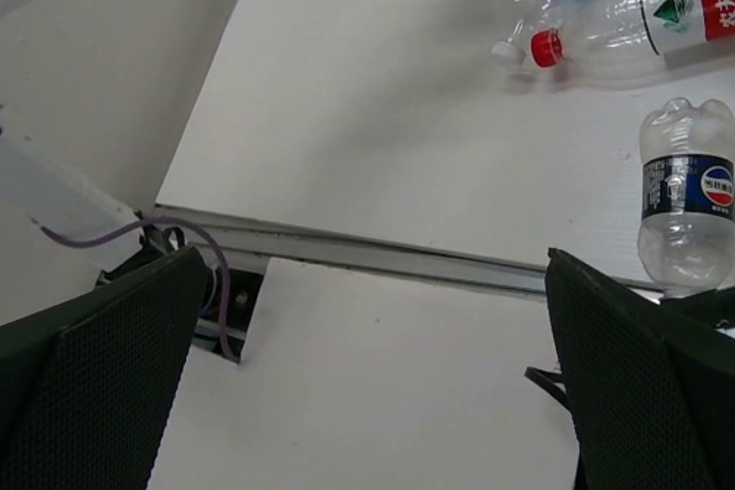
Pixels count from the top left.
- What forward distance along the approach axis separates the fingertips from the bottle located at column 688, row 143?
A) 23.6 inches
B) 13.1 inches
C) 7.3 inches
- C
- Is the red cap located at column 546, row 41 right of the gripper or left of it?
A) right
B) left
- A
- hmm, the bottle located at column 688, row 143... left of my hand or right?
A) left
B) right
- B
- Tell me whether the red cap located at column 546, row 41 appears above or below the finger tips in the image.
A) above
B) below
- A
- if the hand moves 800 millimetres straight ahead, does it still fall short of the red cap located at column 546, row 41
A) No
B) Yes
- A
